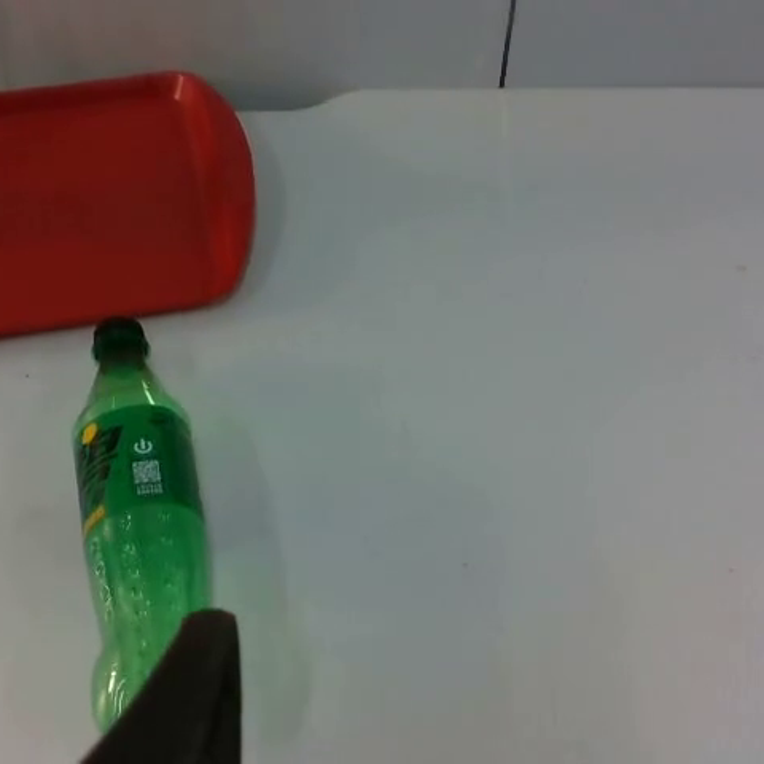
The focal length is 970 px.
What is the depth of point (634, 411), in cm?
53.2
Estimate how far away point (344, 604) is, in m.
0.468
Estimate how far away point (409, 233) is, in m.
0.636
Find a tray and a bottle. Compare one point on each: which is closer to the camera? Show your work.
Tray: at (48, 207), depth ≈ 66.6 cm
Bottle: at (144, 526), depth ≈ 43.1 cm
Compare the depths: 43.1 < 66.6
Answer: bottle
